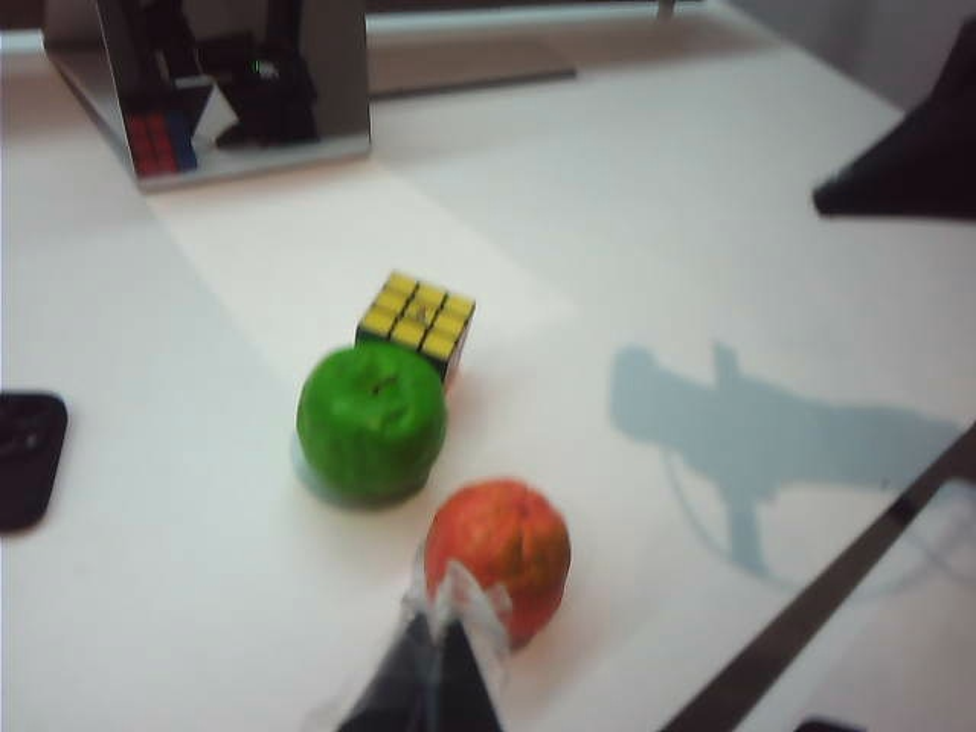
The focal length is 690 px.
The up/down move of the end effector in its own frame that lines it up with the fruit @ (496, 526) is 5.4 inches down.
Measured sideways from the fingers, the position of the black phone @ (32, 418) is 9.2 inches to the left.
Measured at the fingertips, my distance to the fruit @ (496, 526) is 8.8 inches.
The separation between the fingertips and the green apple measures 9.8 inches.
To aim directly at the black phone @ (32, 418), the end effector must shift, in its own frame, down.
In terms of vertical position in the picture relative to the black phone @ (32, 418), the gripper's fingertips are further down.
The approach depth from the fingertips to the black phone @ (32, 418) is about 9.2 inches.
